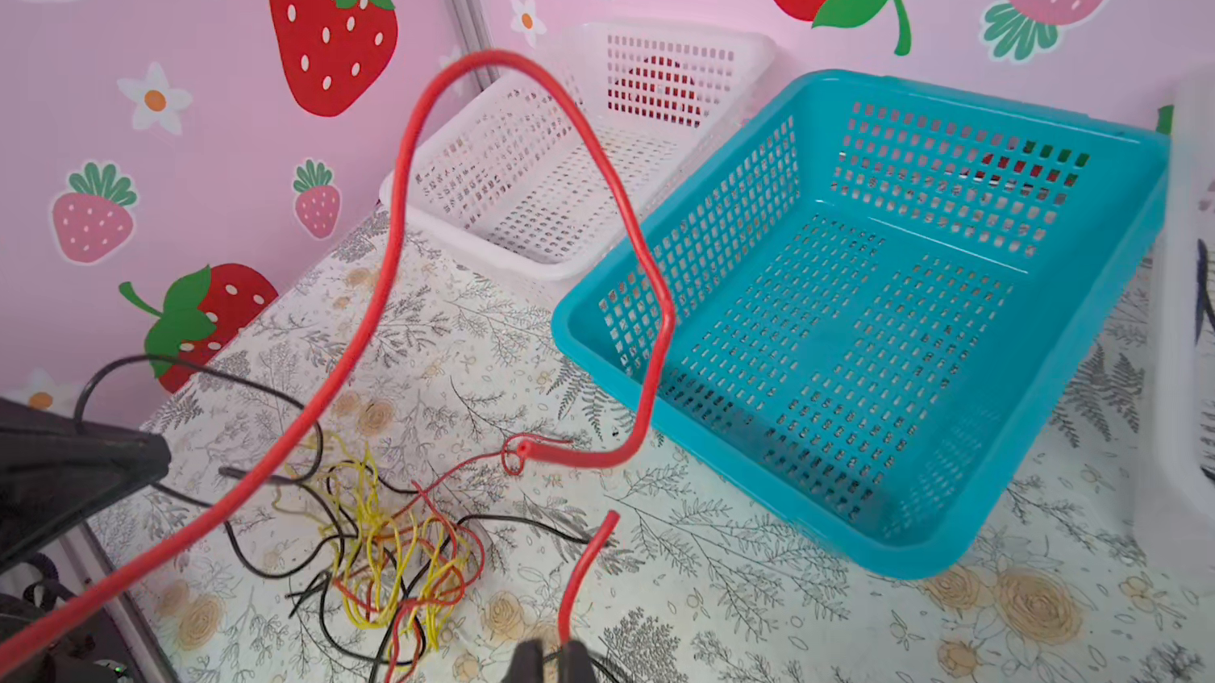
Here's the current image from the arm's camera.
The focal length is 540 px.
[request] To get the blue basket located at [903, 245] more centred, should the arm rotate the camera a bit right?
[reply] Yes.
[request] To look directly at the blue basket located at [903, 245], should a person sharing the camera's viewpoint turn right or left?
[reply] Right.
